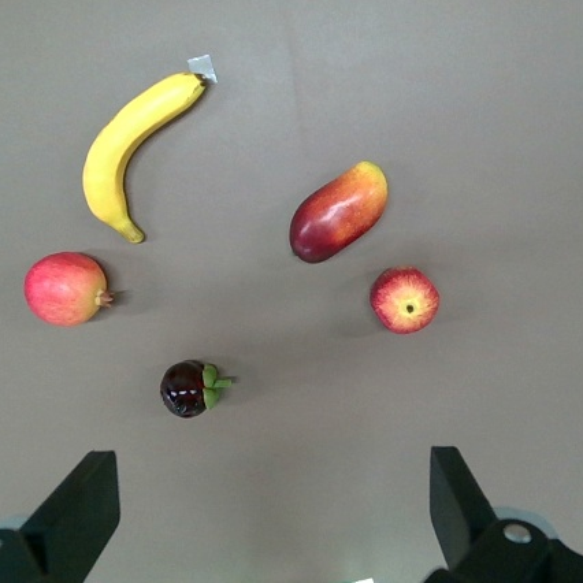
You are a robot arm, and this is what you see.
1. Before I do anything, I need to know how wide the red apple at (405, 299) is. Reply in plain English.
The red apple at (405, 299) is approximately 2.8 inches in width.
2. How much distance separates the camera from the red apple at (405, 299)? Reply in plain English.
The red apple at (405, 299) appears at a camera distance of 21.1 inches.
